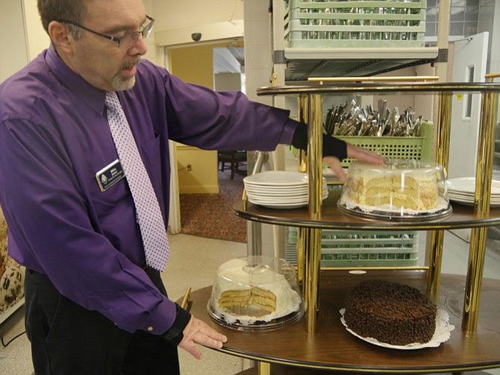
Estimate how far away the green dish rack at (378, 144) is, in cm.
174.4
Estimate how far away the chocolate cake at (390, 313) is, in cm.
128.7
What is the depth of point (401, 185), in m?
1.210
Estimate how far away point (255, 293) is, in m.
1.413
